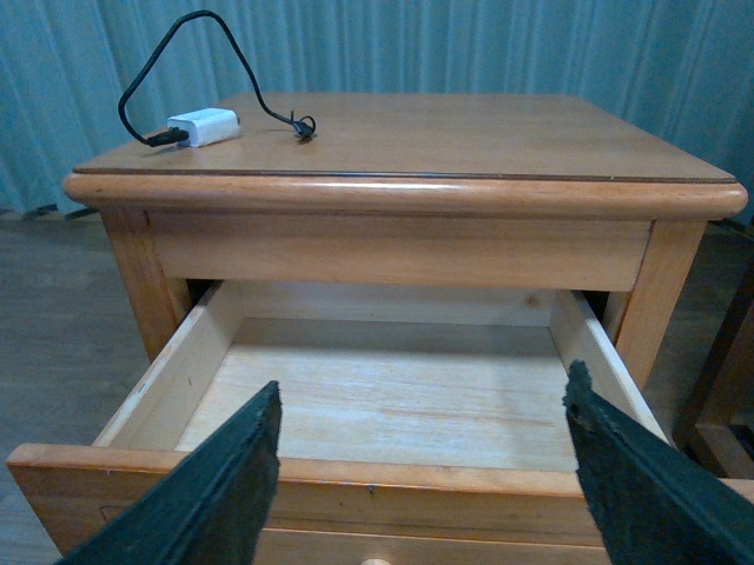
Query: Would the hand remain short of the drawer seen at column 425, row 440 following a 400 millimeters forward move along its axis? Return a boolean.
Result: false
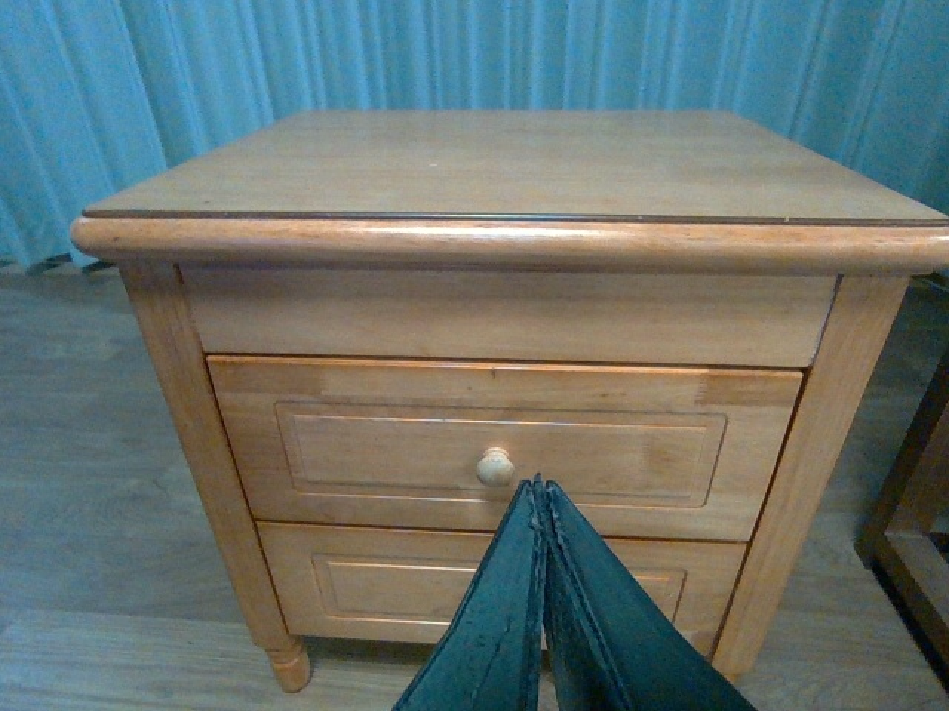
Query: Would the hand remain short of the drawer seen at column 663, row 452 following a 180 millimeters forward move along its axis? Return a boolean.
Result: true
